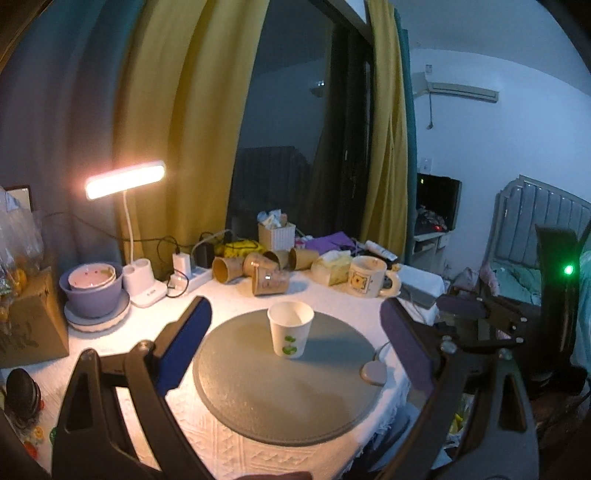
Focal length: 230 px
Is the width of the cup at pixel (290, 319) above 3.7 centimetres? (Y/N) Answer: Y.
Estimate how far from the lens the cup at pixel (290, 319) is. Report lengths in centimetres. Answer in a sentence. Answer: The cup at pixel (290, 319) has a depth from the camera of 37.9 centimetres.
